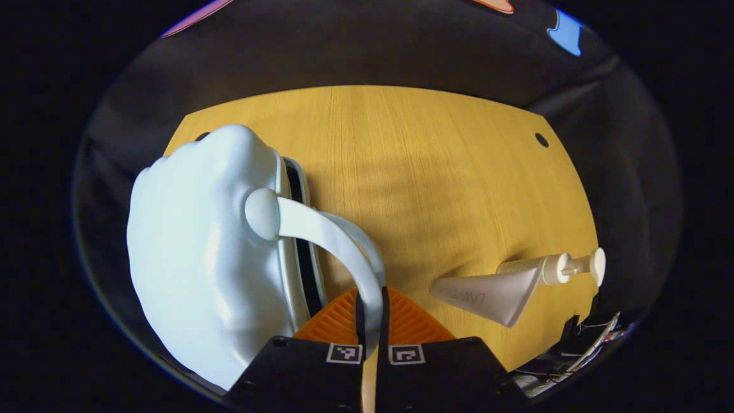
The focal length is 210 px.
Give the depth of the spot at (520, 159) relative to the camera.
Approximately 34.8 cm.
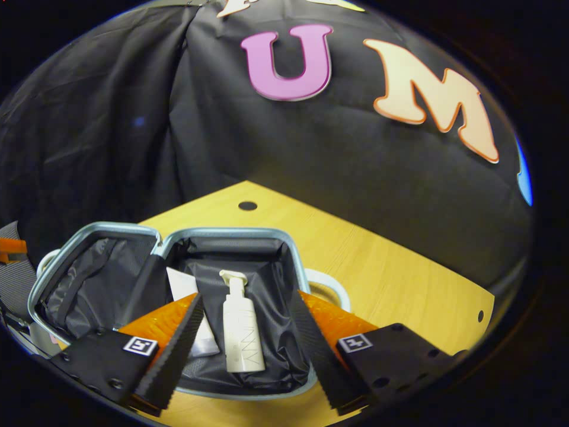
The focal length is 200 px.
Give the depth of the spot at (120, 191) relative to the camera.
Approximately 56.0 cm.
